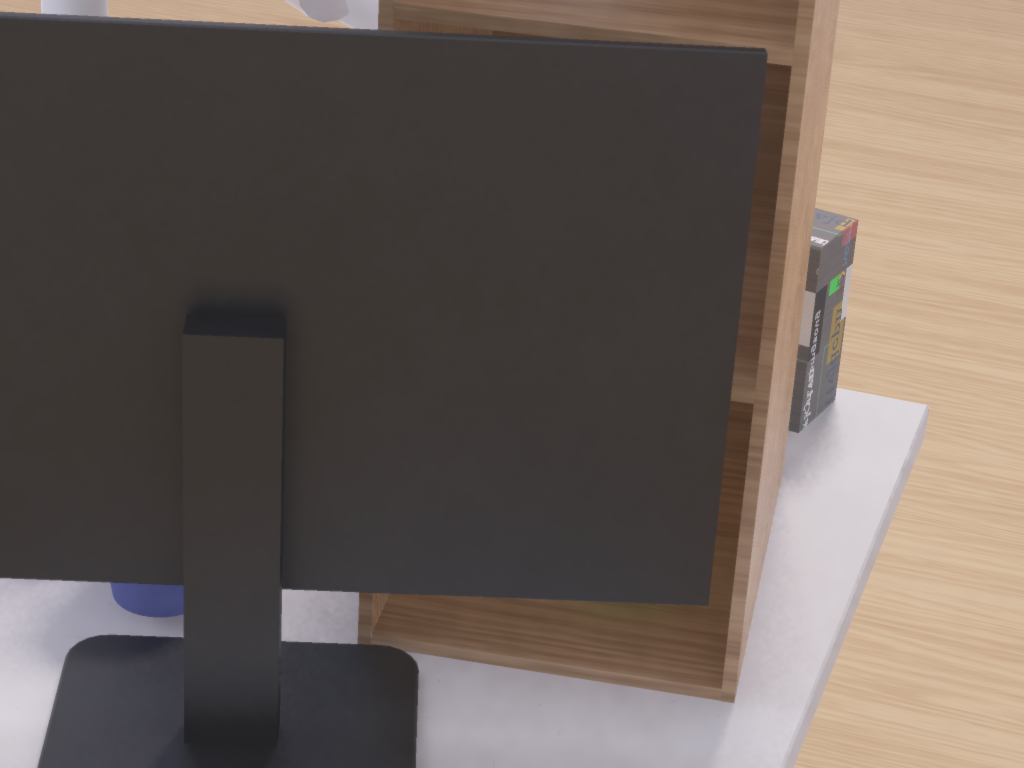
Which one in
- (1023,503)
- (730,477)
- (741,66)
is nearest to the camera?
(741,66)

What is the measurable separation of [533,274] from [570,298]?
0.083 feet

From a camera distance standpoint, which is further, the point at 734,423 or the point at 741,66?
the point at 734,423

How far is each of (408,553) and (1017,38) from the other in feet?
11.346

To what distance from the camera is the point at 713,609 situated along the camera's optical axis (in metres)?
1.666

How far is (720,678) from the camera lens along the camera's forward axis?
1.594 meters

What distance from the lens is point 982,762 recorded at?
264.0 centimetres

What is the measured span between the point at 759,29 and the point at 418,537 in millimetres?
350

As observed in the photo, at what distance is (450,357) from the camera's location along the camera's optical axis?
1414 millimetres

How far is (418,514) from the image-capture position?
1460 millimetres

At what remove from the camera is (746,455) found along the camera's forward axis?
1.856 m

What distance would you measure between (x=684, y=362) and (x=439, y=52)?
228mm

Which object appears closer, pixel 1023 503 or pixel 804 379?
pixel 804 379

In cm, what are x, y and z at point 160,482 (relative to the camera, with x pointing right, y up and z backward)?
(-20.1, -5.6, -144.8)

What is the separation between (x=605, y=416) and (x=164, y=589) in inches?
13.91

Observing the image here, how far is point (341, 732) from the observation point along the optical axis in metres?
1.518

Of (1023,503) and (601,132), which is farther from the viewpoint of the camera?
(1023,503)

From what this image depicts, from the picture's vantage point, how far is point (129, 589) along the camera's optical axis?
1.628m

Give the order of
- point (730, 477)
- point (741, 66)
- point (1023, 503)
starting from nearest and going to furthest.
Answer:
point (741, 66) → point (730, 477) → point (1023, 503)

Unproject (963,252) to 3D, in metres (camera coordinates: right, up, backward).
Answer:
(0.679, 0.198, -3.810)

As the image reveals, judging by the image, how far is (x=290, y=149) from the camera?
1355mm

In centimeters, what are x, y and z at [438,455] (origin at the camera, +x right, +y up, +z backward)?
(-4.2, -4.1, -144.2)

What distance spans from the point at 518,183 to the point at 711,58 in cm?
12.4
